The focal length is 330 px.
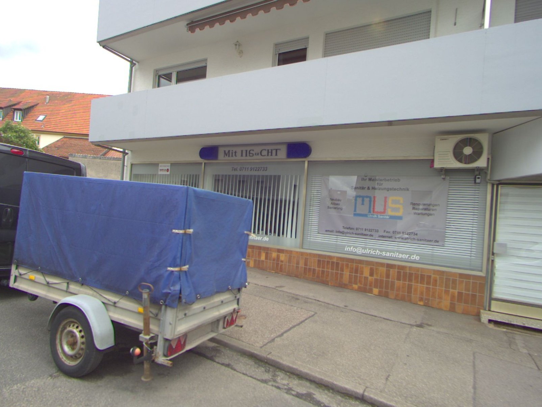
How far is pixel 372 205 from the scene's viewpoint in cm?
679

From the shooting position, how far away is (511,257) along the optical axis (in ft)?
18.7

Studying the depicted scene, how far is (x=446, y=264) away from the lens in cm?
608

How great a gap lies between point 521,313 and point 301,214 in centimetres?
419

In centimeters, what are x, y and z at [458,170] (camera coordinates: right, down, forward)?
(327, -56, 596)

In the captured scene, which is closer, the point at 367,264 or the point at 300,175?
the point at 367,264

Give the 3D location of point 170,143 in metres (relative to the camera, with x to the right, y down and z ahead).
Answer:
(-2.64, -1.49, 8.70)

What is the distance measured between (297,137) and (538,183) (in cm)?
416

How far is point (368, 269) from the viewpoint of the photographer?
6.68 metres

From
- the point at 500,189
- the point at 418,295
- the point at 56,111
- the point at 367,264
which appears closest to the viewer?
the point at 500,189

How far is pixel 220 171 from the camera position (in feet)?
28.8

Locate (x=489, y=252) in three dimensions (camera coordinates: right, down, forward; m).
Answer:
(3.68, 0.79, 5.73)

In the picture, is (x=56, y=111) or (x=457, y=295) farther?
(x=56, y=111)

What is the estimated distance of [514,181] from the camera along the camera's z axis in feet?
18.5

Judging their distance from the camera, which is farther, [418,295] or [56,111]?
[56,111]

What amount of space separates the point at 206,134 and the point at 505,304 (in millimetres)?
6248

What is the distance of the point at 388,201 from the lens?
6.64 meters

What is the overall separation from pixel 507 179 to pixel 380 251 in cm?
237

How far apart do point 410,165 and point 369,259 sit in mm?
1907

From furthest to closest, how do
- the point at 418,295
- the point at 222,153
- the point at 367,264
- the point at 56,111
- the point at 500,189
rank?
the point at 56,111 > the point at 222,153 > the point at 367,264 > the point at 418,295 > the point at 500,189

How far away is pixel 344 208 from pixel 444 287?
2.28 metres

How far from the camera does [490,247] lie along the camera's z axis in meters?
5.74

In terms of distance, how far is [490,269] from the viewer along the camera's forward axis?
5.68 meters
